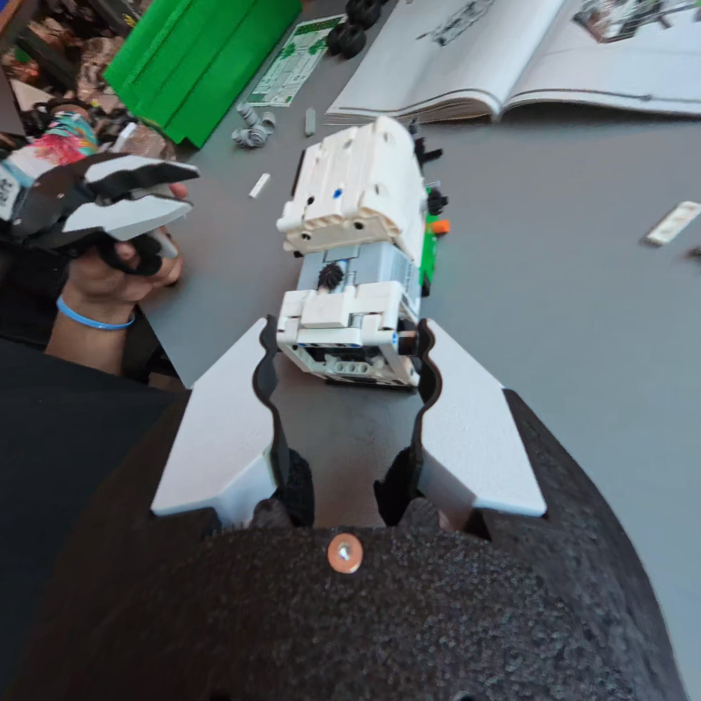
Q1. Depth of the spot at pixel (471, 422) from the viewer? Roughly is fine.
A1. 8 centimetres

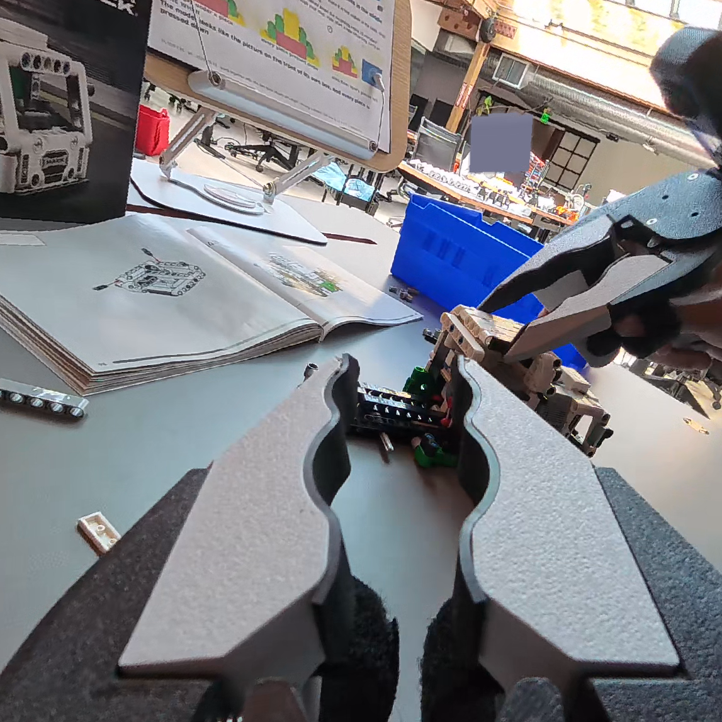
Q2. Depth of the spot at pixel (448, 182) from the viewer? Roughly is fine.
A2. 364 centimetres

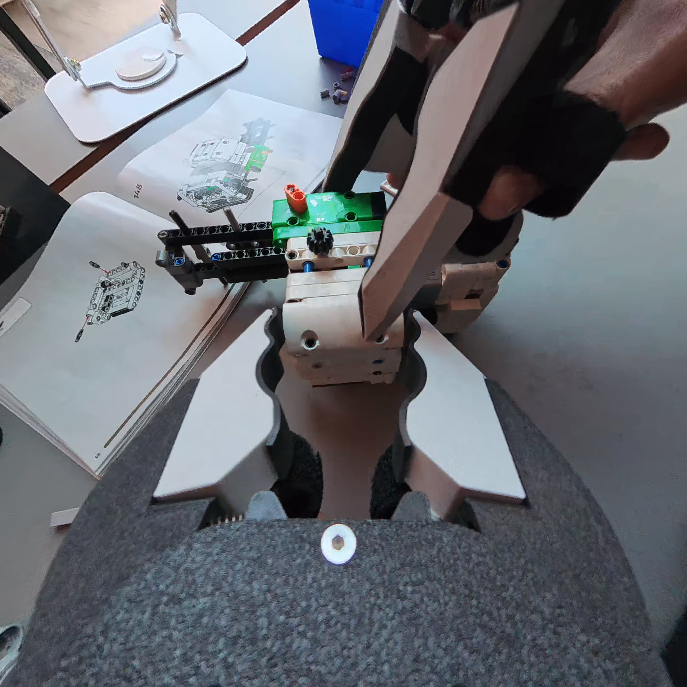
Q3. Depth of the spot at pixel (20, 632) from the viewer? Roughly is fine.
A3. 17 centimetres

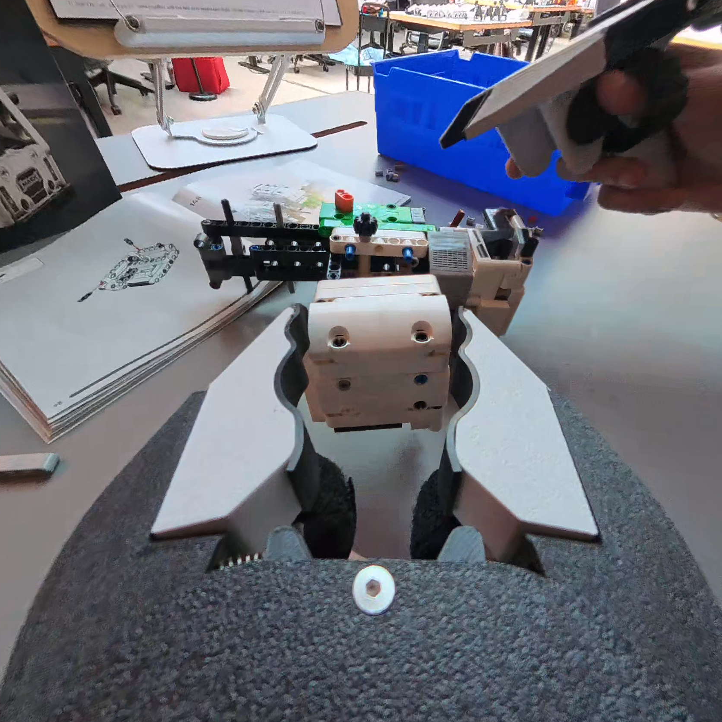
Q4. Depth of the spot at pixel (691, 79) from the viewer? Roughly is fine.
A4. 16 centimetres

